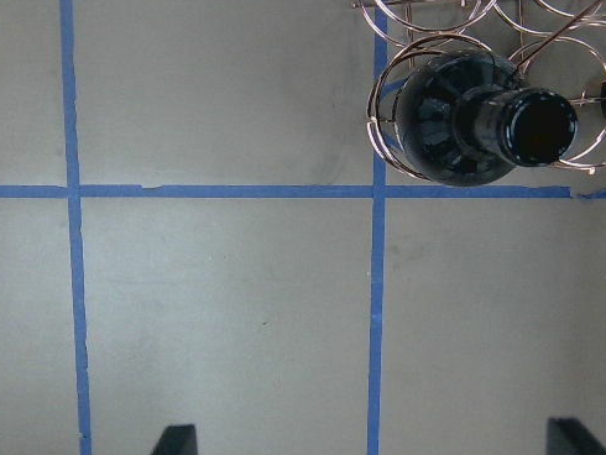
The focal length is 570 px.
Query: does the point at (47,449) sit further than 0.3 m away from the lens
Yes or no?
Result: yes
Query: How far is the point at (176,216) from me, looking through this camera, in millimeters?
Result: Close to 467 mm.
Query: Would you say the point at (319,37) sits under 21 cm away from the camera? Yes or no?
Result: no
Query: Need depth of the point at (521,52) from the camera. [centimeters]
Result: I'd estimate 43.6 cm.
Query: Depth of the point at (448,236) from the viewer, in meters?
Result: Depth: 0.460 m.
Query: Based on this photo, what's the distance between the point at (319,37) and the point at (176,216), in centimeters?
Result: Roughly 18.2 cm.
